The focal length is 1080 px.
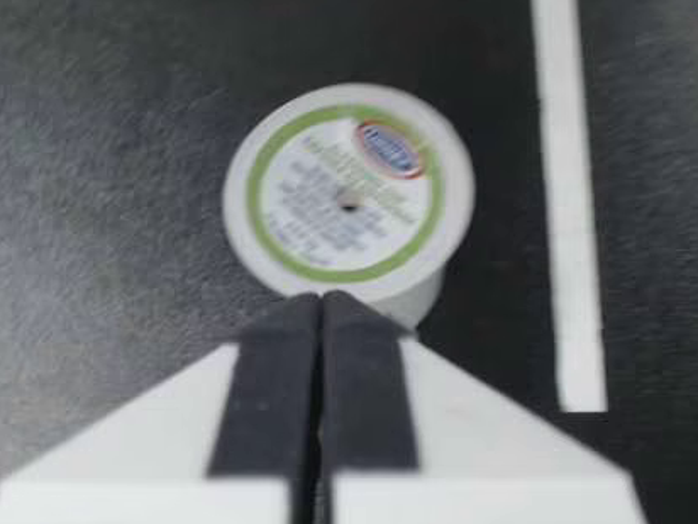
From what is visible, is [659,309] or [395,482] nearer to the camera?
[395,482]

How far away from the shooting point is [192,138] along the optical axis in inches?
10.85

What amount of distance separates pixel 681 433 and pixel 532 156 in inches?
2.95

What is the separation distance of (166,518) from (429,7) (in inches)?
9.25

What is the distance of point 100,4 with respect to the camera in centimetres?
29.6

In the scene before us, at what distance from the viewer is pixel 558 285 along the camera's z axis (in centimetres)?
25.0

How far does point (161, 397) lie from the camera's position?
87 millimetres

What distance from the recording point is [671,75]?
0.889 feet

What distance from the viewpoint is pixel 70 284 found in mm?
261

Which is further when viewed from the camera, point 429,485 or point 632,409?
point 632,409

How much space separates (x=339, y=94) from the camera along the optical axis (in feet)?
0.76

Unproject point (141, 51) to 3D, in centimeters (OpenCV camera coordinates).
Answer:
(-5.5, -5.6, 28.8)

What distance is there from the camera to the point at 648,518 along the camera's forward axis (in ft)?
0.74

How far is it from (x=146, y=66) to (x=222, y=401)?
214mm

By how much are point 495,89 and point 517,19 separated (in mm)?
22

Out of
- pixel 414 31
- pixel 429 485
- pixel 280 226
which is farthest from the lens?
pixel 414 31

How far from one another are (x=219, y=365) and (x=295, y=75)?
0.20 metres

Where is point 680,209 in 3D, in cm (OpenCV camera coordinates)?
(7.7, -1.2, 25.6)

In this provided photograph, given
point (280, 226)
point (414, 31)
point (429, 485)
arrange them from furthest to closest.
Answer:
point (414, 31), point (280, 226), point (429, 485)

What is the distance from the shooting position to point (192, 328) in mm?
253

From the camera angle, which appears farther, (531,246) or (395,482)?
(531,246)

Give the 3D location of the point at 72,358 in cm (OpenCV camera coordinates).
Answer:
(-6.6, 2.3, 25.3)
